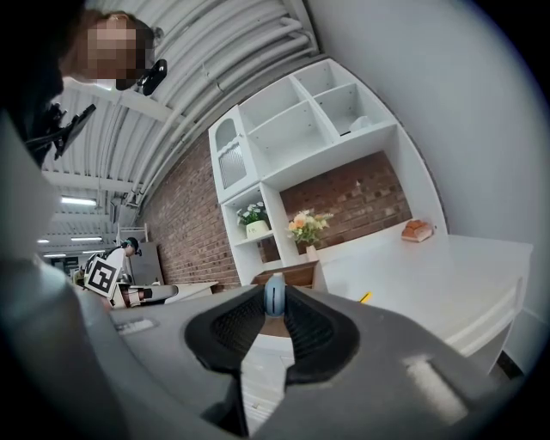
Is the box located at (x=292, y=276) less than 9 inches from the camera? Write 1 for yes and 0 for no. 0
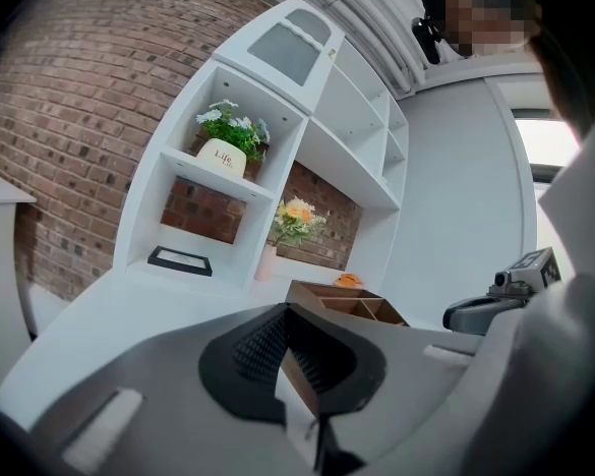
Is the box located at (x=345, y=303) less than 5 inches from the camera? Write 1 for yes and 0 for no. 0
